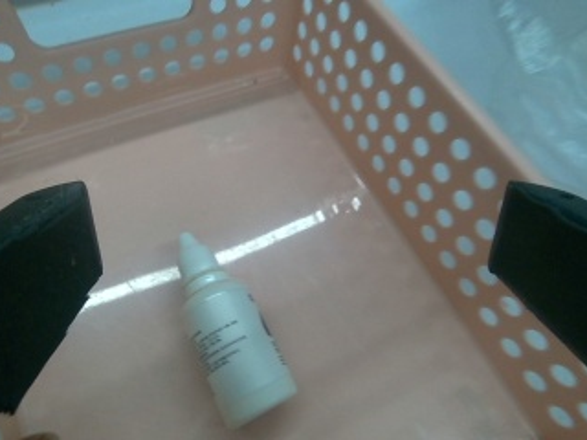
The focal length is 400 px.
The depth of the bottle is 148 mm.
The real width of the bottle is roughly 28 mm.
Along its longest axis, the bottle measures 83 mm.
